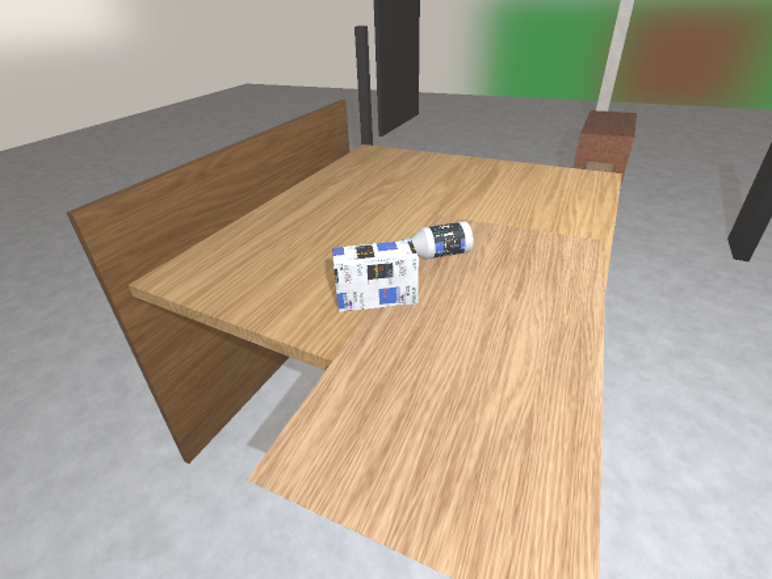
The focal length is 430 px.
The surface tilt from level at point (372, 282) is 90 degrees.
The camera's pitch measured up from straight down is 54 degrees.
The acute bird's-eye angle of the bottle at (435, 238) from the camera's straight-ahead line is 77 degrees.
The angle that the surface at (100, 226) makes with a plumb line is 0 degrees.
